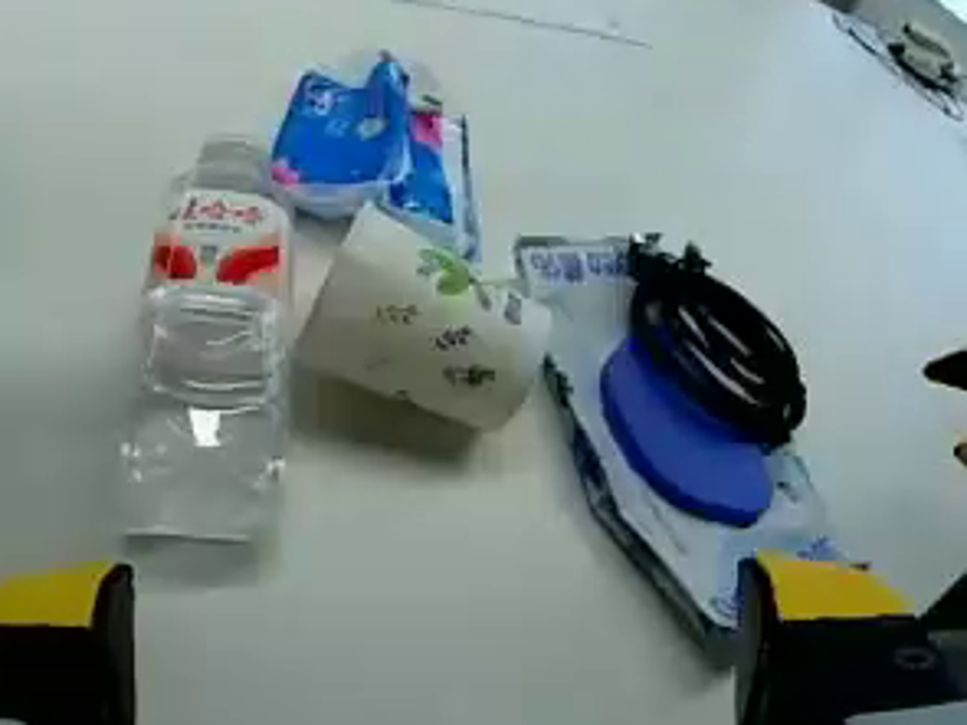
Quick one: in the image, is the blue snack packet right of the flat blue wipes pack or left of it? left
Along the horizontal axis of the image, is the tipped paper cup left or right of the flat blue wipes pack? left
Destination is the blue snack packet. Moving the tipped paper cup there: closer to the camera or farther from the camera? farther
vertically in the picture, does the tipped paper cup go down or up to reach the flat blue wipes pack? down
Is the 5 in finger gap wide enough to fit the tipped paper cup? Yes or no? yes
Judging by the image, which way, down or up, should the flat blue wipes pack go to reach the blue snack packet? up
